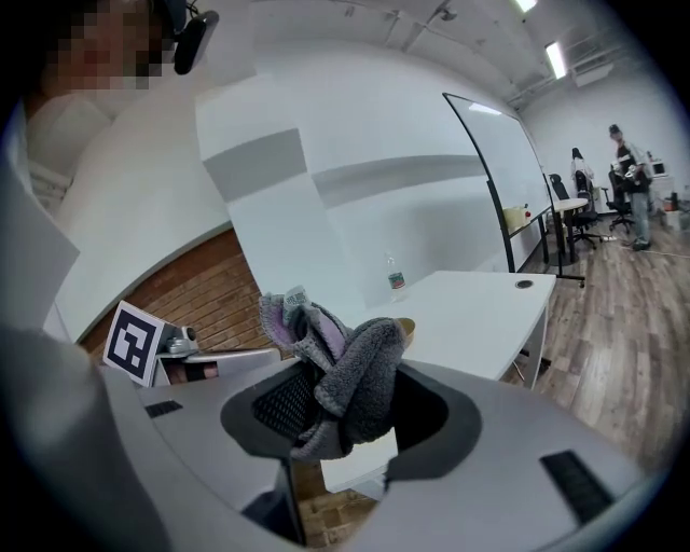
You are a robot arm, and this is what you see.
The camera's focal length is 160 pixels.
Can the camera see the grey cloth right now? Format: JSON Answer: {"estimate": true}
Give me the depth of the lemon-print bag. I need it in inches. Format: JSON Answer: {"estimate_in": null}
Tell me how far into the scene pixel <383, 322> sits, measured from the camera. I need it in inches. Format: JSON Answer: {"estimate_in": 3.8}
Compute the depth of pixel <259, 178> in camera coordinates. I need it in inches. Format: JSON Answer: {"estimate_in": 23.5}
